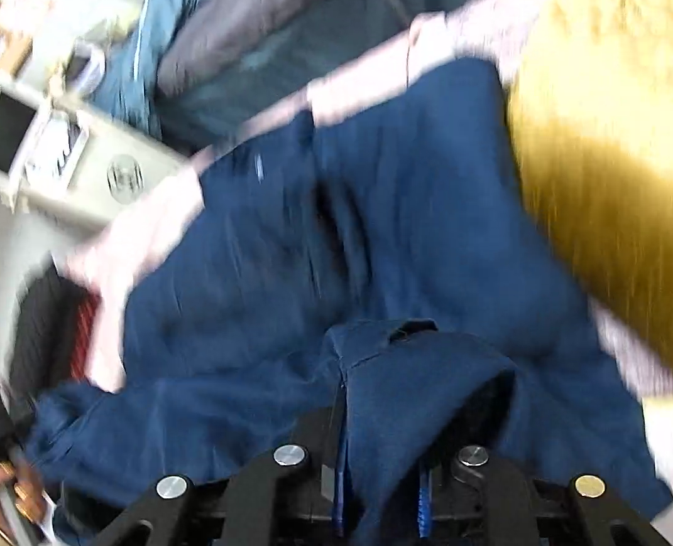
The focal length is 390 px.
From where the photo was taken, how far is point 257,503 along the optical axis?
0.06 metres

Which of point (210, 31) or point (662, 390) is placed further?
point (210, 31)

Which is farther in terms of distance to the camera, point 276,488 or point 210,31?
point 210,31

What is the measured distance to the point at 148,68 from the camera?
3.997ft

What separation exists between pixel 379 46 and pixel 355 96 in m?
0.50

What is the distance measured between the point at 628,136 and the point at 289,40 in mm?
891

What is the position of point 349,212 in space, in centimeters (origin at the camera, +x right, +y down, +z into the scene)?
(0.9, -4.4, 28.1)

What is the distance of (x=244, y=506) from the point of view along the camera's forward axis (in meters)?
0.06

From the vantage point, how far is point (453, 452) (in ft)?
0.26

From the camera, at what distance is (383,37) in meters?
0.76

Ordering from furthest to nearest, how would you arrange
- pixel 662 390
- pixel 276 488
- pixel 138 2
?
pixel 138 2 → pixel 662 390 → pixel 276 488

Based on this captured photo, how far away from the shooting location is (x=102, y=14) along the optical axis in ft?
5.60

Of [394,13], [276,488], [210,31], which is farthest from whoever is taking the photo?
[210,31]

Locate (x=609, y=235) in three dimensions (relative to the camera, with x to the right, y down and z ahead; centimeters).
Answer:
(13.2, -2.0, 15.4)

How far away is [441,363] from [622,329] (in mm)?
149

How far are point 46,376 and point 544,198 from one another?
80.5 centimetres

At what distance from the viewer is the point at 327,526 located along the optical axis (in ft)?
0.21

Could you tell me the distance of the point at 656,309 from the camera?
137 millimetres

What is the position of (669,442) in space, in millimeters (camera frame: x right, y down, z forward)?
(176, 89, 133)

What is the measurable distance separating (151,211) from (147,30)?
112.3 centimetres

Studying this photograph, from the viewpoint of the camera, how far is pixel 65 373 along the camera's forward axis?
60.0cm

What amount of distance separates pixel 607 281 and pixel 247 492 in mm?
193

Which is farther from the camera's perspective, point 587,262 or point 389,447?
point 587,262
